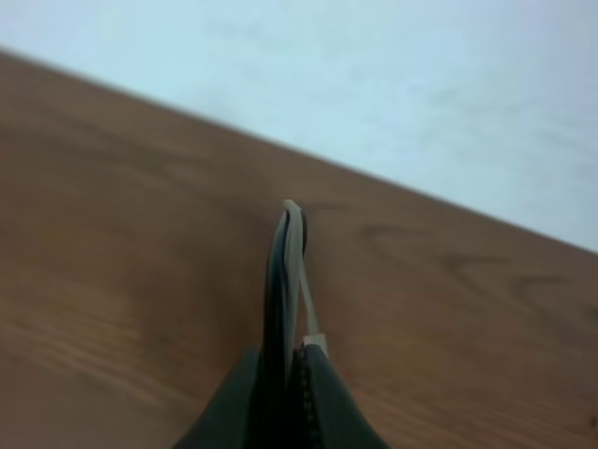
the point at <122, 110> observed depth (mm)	522
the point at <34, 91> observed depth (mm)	503
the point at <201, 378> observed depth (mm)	364
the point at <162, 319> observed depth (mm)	385
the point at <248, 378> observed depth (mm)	75
